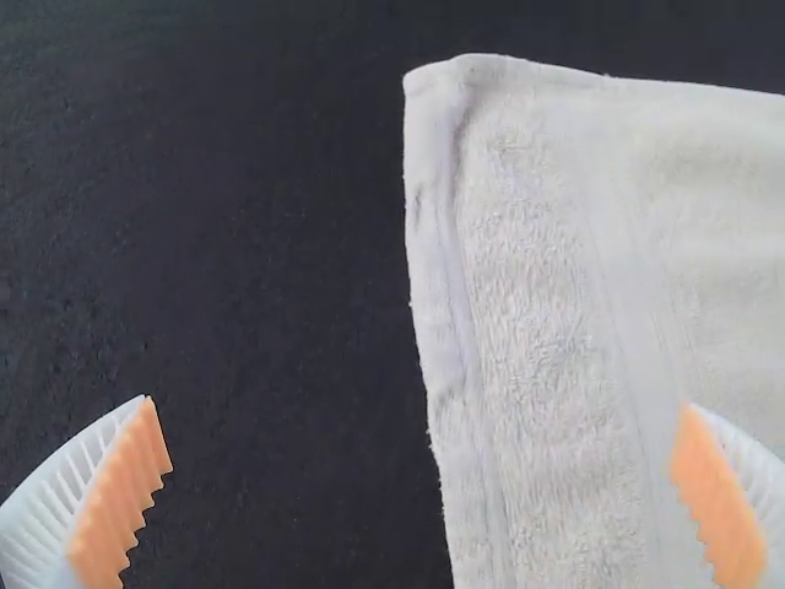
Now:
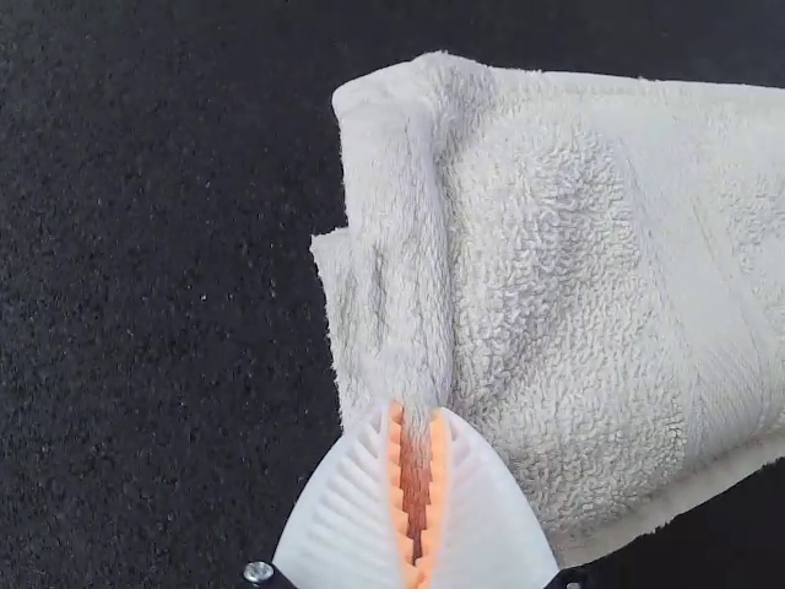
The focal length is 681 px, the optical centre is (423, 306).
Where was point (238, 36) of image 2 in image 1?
[315, 362]
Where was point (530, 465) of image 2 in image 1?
out of view
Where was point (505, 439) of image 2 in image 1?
out of view
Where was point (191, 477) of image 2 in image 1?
out of view
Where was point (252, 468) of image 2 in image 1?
out of view
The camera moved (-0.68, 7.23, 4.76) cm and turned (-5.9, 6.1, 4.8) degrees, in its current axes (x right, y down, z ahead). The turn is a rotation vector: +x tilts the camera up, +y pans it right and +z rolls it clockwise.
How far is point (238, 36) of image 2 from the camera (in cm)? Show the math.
Same point in image 1: (315, 362)
Lens distortion: too large to triangulate
Depth by eye ~ 16.2 cm
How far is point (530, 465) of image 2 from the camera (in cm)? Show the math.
Same point in image 1: out of view, so can't triangulate
Depth by eye ~ 11.7 cm
